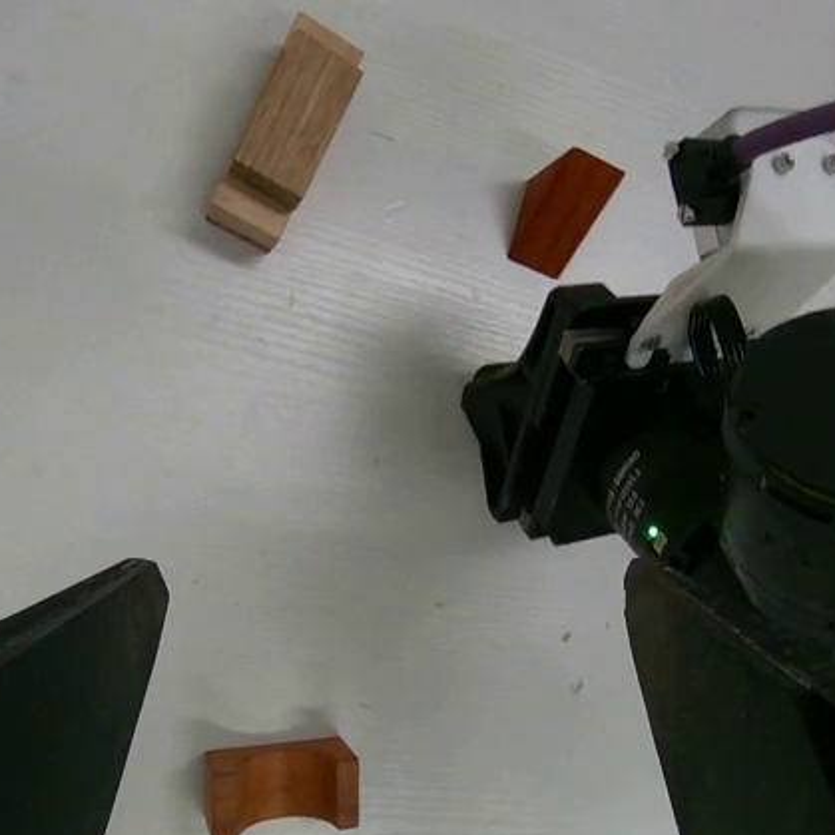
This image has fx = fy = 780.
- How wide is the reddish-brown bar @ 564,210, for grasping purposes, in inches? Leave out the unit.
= 1.4
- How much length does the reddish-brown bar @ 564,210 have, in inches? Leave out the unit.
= 2.3
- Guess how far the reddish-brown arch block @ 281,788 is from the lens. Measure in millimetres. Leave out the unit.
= 324
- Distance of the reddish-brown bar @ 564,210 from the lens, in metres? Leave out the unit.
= 0.361
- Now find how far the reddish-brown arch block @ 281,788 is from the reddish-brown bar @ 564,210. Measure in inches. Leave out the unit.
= 11.2
